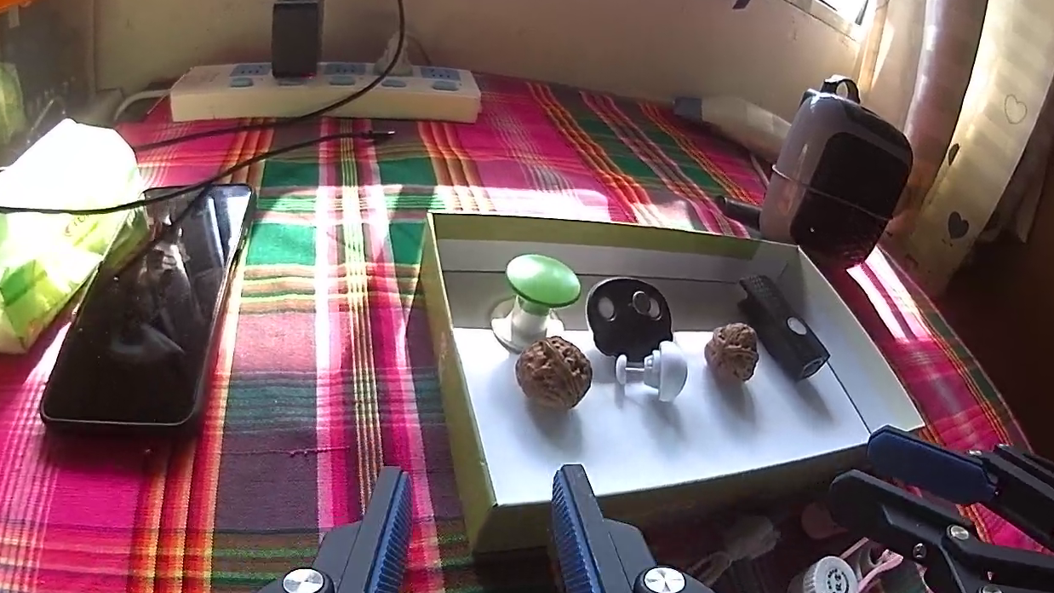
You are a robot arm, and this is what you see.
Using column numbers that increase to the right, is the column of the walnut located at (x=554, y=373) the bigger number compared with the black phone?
Yes.

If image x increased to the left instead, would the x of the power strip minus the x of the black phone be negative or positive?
Negative.

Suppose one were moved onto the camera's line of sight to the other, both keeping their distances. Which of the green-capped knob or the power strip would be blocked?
The power strip.

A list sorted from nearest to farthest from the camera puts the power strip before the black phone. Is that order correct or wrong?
Wrong.

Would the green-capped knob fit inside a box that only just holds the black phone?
Yes.

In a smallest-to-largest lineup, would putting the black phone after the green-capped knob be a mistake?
No.

